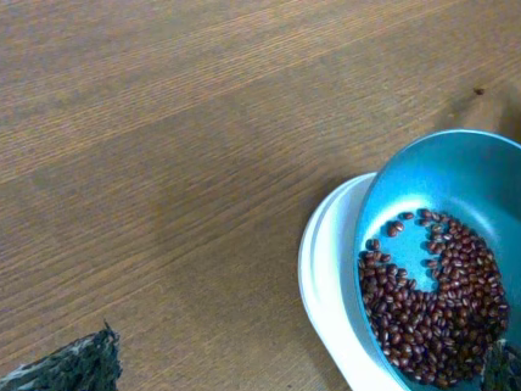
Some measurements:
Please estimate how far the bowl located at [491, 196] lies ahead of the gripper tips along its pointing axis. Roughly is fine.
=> 19 cm
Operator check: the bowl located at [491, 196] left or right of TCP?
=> right
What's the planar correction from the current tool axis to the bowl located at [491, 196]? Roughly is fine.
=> 13 cm right and 4 cm down
